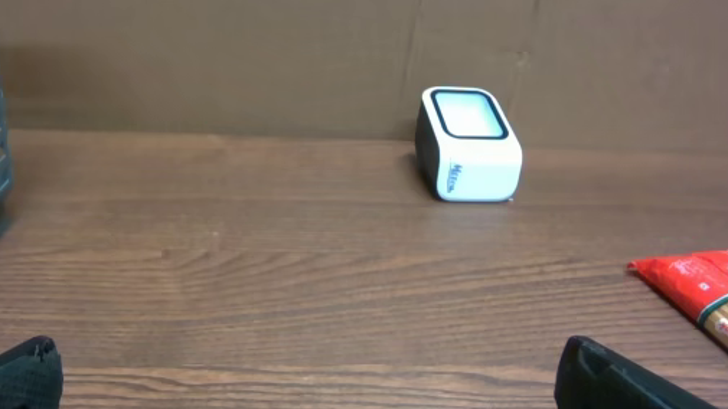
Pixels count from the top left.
How far must I push the gripper forward so the fingertips line up with the white barcode scanner?

~37.9 centimetres

Does the long orange-ended pasta packet lie on the left-hand or right-hand side of the gripper?

right

how far do I still have to push forward to be even with the long orange-ended pasta packet

~21.9 centimetres

Does reaching the white barcode scanner mean moving the hand left or right?

right

